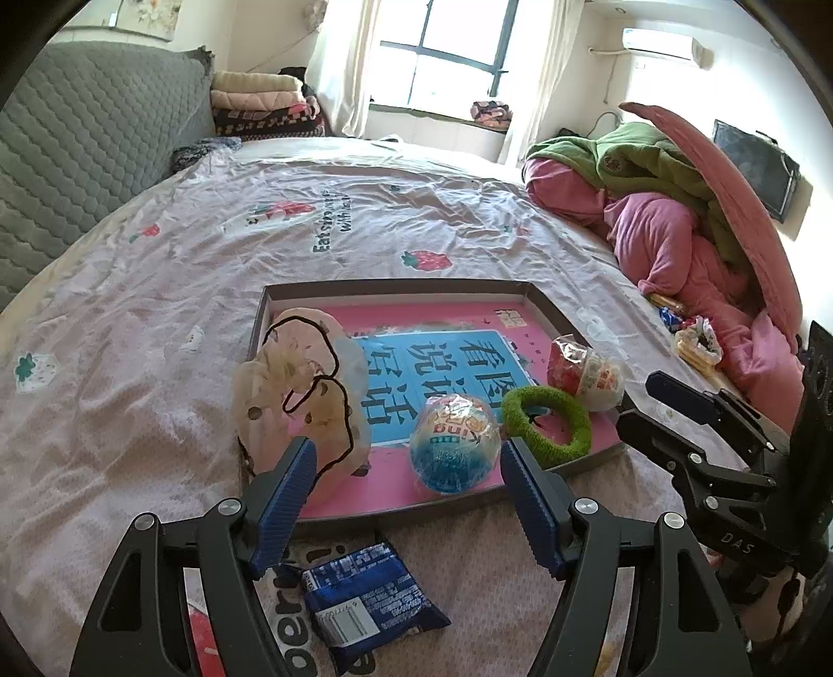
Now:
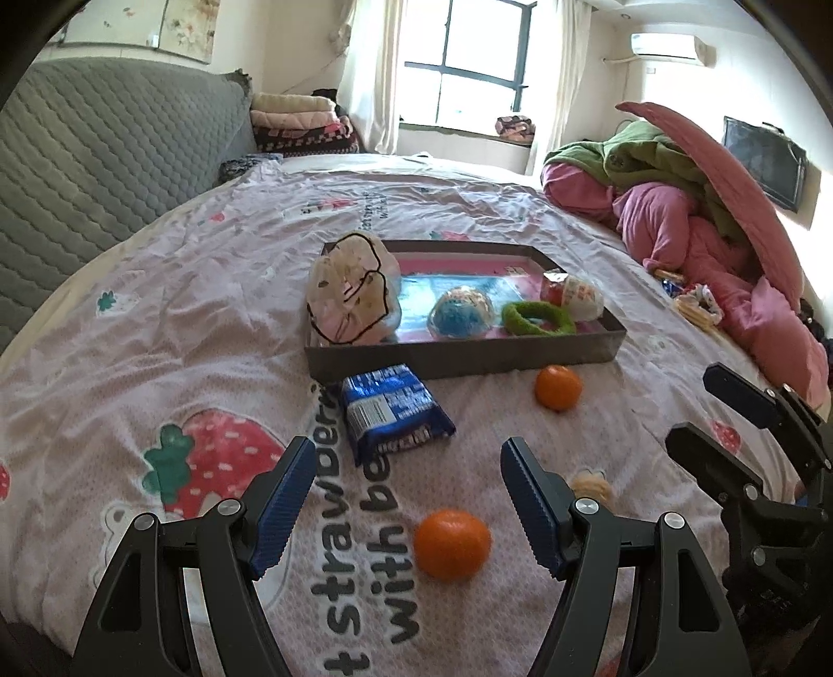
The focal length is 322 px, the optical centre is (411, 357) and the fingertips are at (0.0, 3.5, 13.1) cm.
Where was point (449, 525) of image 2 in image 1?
out of view
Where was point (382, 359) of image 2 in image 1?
[349, 528]
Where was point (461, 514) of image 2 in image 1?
out of view
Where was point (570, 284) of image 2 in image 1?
[591, 368]
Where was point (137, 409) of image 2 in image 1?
[71, 571]
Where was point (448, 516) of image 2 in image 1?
out of view
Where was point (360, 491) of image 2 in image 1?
out of view
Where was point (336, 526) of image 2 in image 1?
out of view
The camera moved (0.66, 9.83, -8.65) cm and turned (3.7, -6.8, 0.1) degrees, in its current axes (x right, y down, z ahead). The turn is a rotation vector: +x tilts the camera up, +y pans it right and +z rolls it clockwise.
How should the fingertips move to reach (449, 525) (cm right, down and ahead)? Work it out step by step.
In image 1: out of view, so can't triangulate
Depth ≈ 14.2 cm
Right of the camera ≈ 1.9 cm
Down from the camera ≈ 8.3 cm
From the fingertips = (right, down, depth) − fingertips = (1.9, 8.3, 14.2) − (0.0, 3.5, 13.1) = (1.9, 4.8, 1.1) cm
Between the fingers? no
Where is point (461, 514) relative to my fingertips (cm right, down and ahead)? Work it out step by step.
In image 1: out of view, so can't triangulate
Depth ≈ 15.0 cm
Right of the camera ≈ 2.5 cm
Down from the camera ≈ 8.1 cm
From the fingertips = (right, down, depth) − fingertips = (2.5, 8.1, 15.0) − (0.0, 3.5, 13.1) = (2.5, 4.6, 1.9) cm
Between the fingers? no
